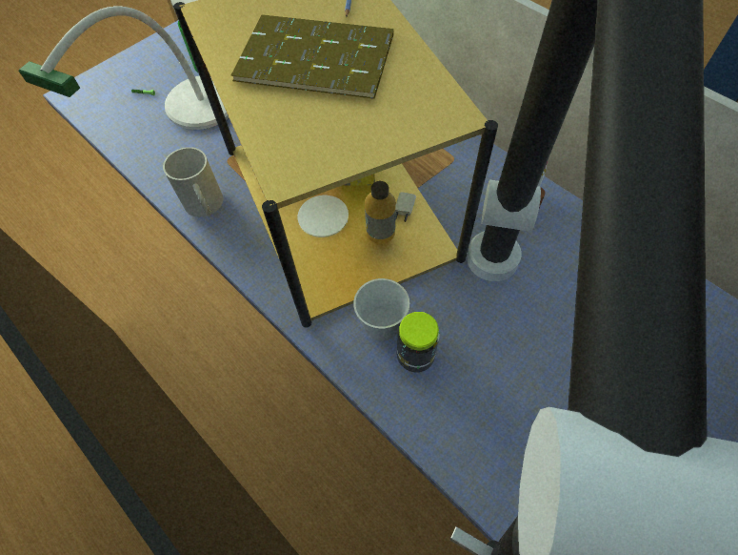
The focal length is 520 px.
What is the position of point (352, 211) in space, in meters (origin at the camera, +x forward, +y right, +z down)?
(1.004, -0.031, -0.128)

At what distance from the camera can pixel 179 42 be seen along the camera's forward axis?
1300 mm

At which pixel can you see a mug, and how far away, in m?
(194, 185), 0.941 m

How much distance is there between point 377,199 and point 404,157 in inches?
8.86

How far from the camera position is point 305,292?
91.8cm

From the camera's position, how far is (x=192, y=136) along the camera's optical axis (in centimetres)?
113.5

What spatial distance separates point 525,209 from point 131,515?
0.65 m

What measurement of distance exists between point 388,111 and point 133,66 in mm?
871

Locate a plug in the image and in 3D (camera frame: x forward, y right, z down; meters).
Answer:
(405, 204), at (0.990, 0.069, -0.139)

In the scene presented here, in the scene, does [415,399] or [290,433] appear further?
[290,433]

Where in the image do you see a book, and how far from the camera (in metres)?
[315, 56], 0.737 metres

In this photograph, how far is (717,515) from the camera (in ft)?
0.60

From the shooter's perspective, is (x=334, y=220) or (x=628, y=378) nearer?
(x=628, y=378)

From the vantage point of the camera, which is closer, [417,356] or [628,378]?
[628,378]

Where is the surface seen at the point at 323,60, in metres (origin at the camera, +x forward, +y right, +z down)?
(0.732, -0.064, -0.304)

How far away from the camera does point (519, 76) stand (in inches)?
44.31

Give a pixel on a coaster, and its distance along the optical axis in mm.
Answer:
[323,215], 996 mm

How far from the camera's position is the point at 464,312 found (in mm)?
903

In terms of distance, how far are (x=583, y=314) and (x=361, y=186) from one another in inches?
32.62

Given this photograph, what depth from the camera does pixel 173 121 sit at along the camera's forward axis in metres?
1.14

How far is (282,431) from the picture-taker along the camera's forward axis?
169.7 cm
